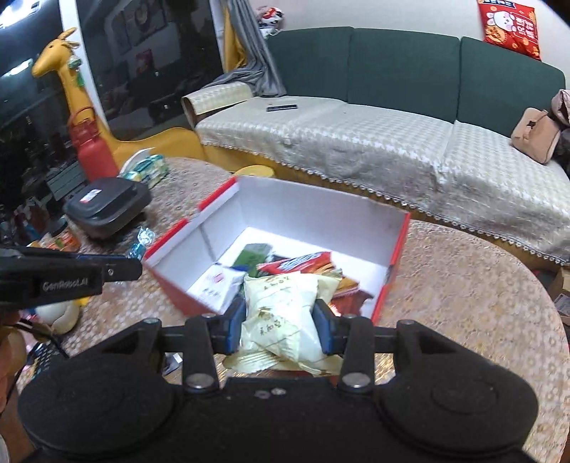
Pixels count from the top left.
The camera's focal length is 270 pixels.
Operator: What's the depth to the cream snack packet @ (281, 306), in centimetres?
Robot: approximately 12.5 cm
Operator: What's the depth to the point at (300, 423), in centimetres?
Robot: approximately 4.4 cm
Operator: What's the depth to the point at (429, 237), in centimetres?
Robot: approximately 40.7 cm
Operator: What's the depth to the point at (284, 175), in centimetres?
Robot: approximately 118.8 cm
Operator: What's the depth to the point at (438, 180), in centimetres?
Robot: approximately 73.8 cm
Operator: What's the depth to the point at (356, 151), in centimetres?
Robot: approximately 88.8 cm
